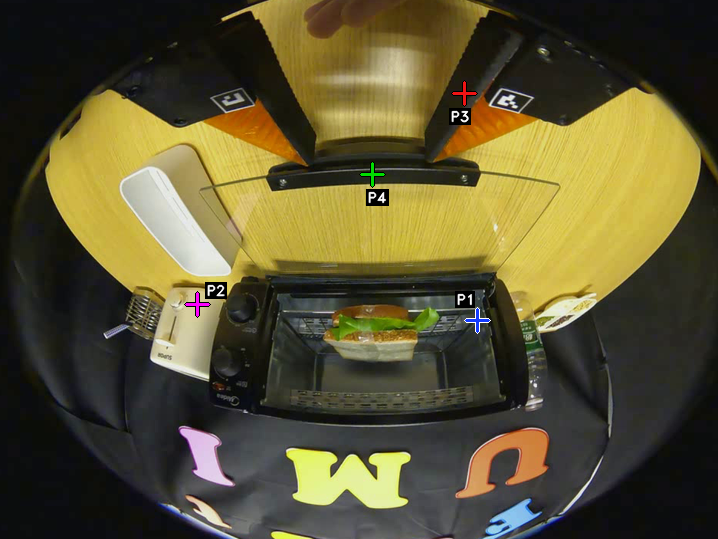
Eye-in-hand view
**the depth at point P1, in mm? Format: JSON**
{"value_mm": 270}

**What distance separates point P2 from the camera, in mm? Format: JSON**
{"value_mm": 301}

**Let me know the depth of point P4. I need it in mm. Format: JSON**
{"value_mm": 133}

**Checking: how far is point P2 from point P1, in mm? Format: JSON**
{"value_mm": 383}

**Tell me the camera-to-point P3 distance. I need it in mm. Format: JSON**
{"value_mm": 67}

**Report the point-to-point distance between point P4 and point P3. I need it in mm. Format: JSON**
{"value_mm": 77}

